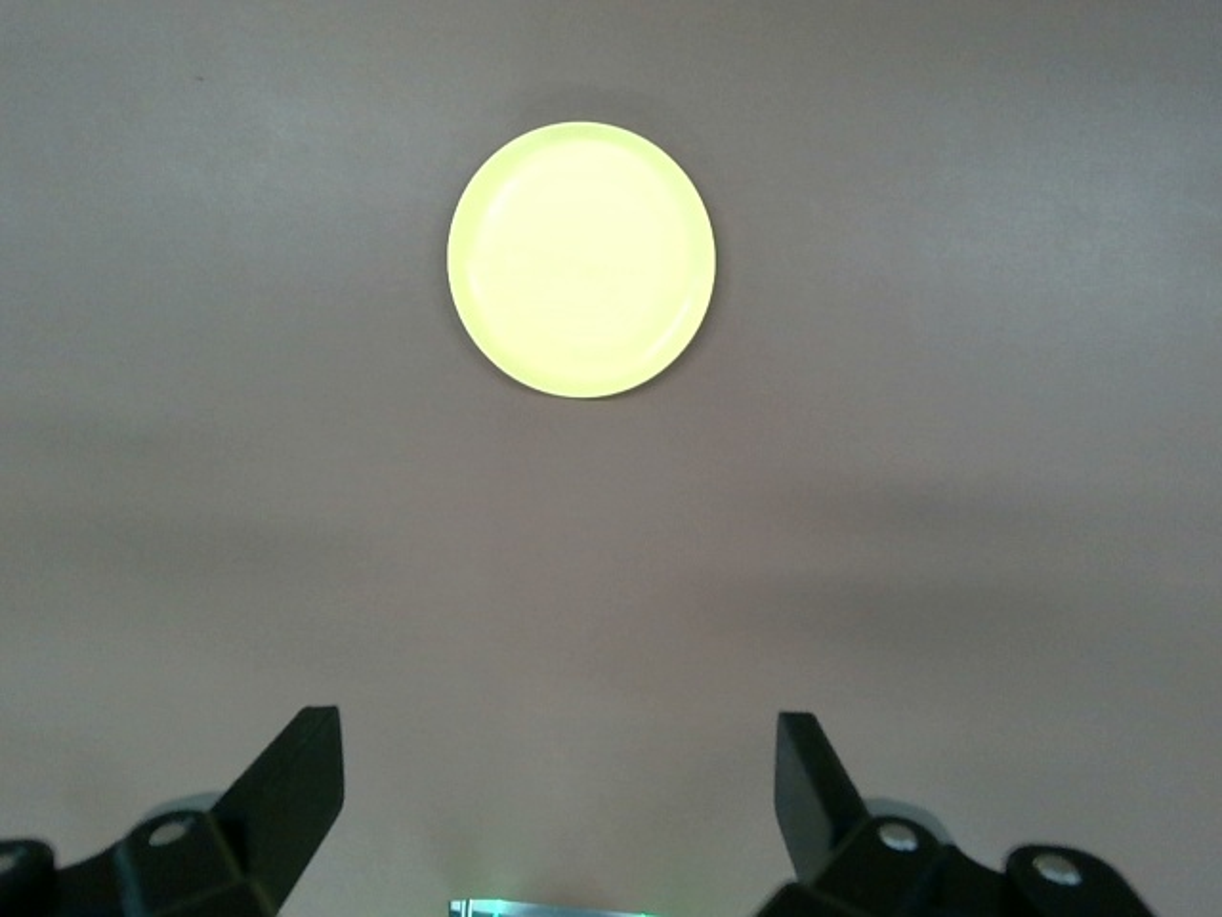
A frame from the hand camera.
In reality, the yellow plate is 7.3 in wide.
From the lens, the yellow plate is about 20.6 in away.
